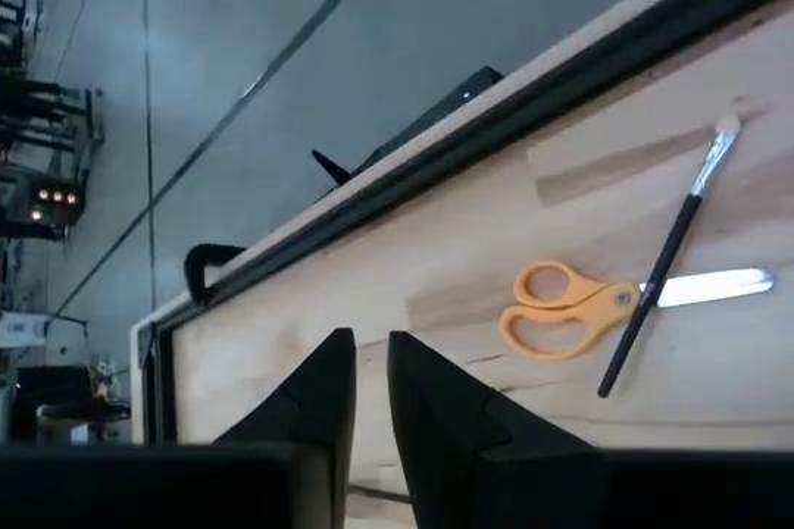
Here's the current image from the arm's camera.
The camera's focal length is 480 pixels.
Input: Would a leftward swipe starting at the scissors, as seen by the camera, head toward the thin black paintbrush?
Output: no
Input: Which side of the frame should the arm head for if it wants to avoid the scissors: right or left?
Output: left
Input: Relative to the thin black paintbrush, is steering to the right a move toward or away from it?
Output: toward
